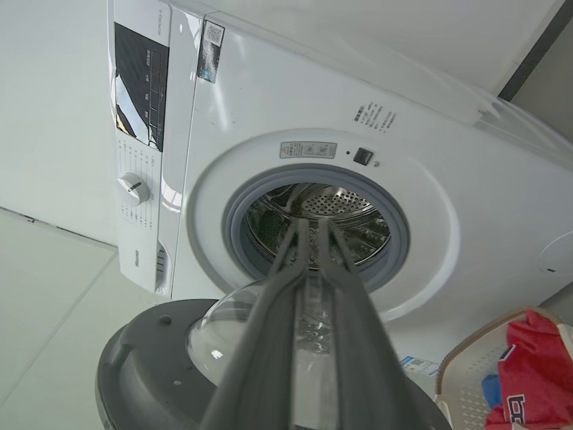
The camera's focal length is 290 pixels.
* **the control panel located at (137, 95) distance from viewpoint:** 42.0 cm
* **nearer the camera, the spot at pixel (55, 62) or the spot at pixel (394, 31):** the spot at pixel (394, 31)
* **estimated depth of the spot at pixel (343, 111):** 36.6 cm
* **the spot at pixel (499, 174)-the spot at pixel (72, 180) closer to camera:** the spot at pixel (499, 174)
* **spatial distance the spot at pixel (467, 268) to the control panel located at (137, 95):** 59.5 cm
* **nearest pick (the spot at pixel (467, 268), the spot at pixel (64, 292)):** the spot at pixel (467, 268)
